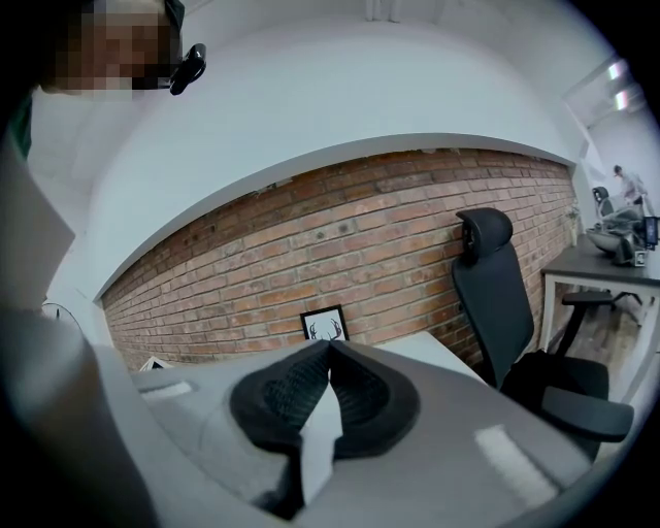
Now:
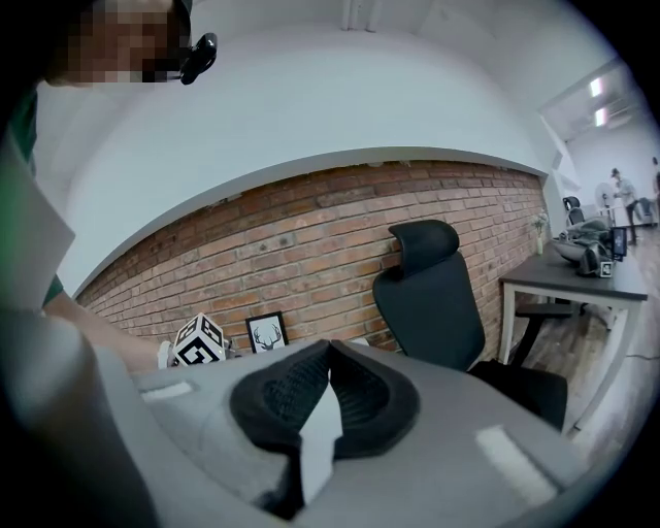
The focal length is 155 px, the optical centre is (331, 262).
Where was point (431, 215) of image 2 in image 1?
[484, 203]
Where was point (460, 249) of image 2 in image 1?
[512, 237]
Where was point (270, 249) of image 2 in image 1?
[329, 236]
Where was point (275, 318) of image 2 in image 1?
[335, 312]
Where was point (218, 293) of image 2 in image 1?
[267, 286]
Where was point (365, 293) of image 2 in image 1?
[429, 283]
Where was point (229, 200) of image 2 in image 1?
[278, 186]
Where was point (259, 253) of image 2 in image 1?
[316, 241]
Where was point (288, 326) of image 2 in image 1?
[348, 320]
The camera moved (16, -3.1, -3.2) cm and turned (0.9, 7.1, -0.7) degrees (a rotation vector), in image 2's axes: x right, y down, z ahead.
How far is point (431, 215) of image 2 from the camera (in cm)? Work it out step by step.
Match in image 1: (484, 203)
Lens distortion: too large to triangulate
Estimated depth ≈ 61.4 cm
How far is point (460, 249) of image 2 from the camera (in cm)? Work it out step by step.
Match in image 1: (512, 237)
Lens distortion: too large to triangulate
Estimated depth ≈ 62.2 cm
